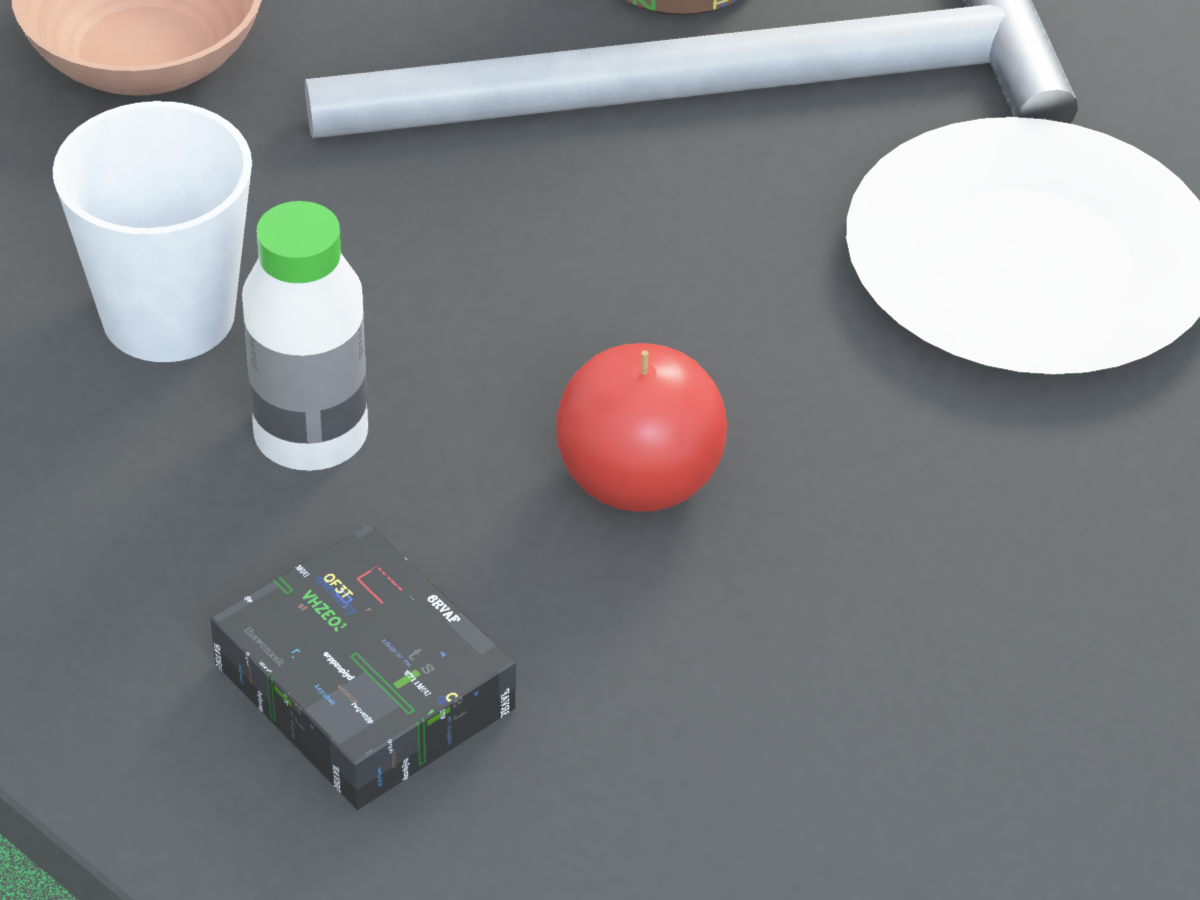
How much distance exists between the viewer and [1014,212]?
130.2 cm

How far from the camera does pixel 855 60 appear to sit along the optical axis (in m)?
1.346

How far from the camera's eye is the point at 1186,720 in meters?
1.126

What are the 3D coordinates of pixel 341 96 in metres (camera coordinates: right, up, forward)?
(-0.108, 0.148, 1.312)

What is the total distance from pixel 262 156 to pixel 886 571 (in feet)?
1.103

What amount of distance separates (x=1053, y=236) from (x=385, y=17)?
31.4 cm

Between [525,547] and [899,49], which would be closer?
[525,547]

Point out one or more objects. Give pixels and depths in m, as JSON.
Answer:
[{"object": "cup", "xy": [158, 186], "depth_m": 1.242}, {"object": "bowl", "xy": [136, 39], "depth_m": 1.364}]

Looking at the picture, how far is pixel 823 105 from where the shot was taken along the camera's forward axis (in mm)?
1351

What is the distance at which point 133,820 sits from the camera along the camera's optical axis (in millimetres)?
1085

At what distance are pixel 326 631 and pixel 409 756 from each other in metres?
0.055

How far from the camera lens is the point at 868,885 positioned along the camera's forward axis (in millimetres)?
1074

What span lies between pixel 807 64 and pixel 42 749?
1.509 ft

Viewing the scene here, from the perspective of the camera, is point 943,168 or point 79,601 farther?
point 943,168

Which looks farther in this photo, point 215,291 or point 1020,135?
point 1020,135

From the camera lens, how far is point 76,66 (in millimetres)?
1306

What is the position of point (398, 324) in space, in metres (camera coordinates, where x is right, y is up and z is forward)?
(-0.081, 0.050, 1.254)

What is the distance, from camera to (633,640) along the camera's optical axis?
114.6 centimetres
